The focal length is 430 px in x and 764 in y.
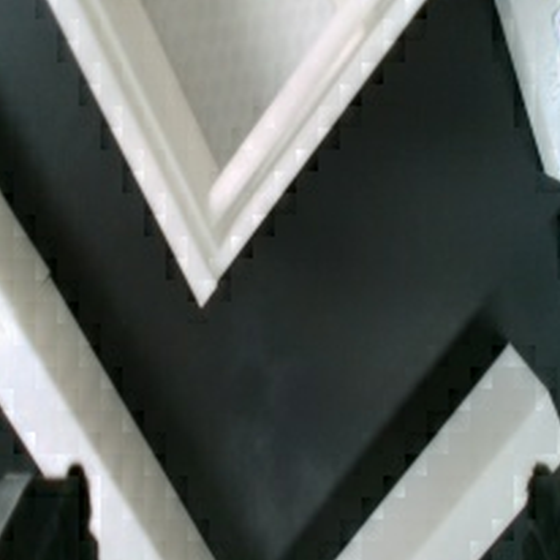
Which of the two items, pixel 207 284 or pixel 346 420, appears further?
pixel 346 420

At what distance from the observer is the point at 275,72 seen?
0.590 feet

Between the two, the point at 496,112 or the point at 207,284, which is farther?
the point at 496,112

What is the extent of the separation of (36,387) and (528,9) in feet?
0.695

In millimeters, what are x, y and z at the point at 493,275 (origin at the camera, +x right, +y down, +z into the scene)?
(99, -1, 200)

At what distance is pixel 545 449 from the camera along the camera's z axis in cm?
18.1

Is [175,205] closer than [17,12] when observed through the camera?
Yes

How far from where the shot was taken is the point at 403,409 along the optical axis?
0.209m

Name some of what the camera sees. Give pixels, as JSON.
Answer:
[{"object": "cabinet", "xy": [221, 172]}]

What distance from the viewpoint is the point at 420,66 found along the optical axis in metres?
0.183

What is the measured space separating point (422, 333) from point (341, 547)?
74 mm

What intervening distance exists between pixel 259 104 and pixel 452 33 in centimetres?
8.3

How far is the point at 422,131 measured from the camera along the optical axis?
0.188 m

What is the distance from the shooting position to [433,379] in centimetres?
20.7

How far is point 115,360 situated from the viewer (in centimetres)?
19.9

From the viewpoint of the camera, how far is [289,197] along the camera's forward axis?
190mm

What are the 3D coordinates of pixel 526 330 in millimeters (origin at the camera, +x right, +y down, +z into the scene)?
(117, 13, 206)

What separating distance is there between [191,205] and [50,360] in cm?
8.3
